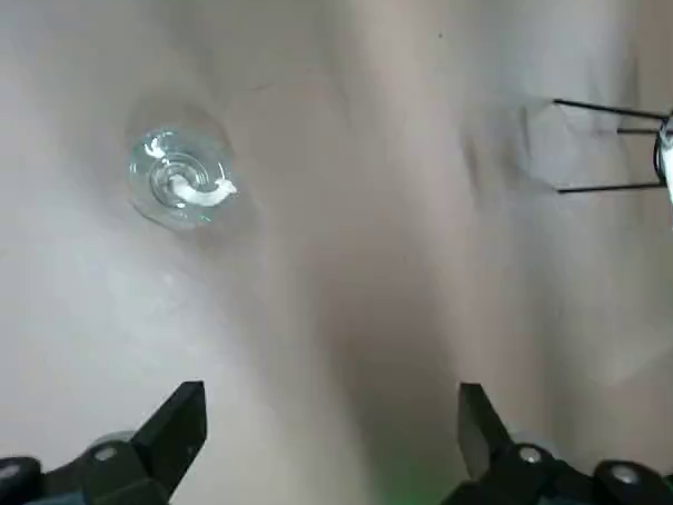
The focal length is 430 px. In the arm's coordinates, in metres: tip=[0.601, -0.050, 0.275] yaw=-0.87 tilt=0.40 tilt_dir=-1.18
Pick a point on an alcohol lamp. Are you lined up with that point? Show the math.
Alcohol lamp: pixel (177, 178)
Going straight down, the gripper lands at: (244, 237)
Offset right in the picture ~ -0.054 m
Offset up in the picture ~ 0.057 m
Picture right, in the arm's axes = (cos(yaw), sin(yaw)) = (cos(-0.87), sin(-0.87)) = (0.645, -0.764)
Picture up, in the arm's axes = (-sin(yaw), cos(yaw)) = (0.764, 0.645)
Move = offset right * picture right + offset up * picture up = -0.054 * (0.645, -0.764) + 0.057 * (0.764, 0.645) = (0.009, 0.078) m
Target = tip + move = (0.601, -0.050) + (0.009, 0.078) = (0.610, 0.028) m
Distance to move = sqrt(0.009**2 + 0.078**2) = 0.079 m
Lined up (within 0.02 m)? 0.079 >= 0.02, so no
